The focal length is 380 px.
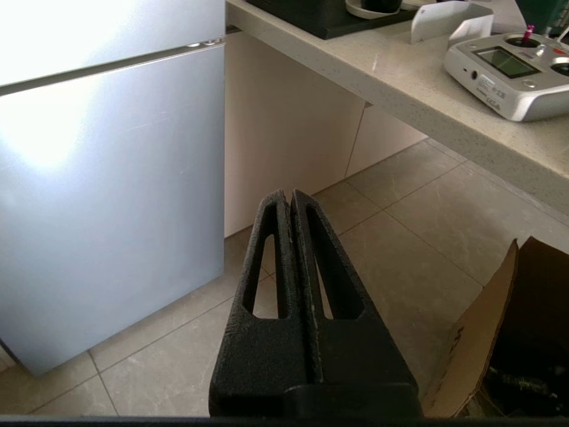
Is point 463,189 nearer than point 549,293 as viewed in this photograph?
No

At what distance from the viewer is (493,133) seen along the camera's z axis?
497 millimetres

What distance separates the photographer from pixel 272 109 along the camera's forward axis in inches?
41.87

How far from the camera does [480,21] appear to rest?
64.2 cm

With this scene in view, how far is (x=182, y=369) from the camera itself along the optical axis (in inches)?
41.60

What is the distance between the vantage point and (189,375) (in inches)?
41.32

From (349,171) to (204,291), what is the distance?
29.01 inches

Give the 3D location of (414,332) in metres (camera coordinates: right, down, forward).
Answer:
(0.399, 0.368, 1.224)

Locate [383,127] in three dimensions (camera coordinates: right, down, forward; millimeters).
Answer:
(374, -334, 1513)

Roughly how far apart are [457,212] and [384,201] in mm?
297

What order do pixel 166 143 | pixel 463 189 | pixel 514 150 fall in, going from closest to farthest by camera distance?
pixel 514 150 < pixel 166 143 < pixel 463 189

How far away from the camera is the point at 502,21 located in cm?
70.9

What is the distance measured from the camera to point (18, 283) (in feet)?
2.488

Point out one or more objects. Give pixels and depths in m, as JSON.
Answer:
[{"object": "lowest door", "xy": [54, 225], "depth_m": 0.734}]

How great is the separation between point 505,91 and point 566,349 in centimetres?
100.9

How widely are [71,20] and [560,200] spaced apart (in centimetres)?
70.0

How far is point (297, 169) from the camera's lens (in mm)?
1313
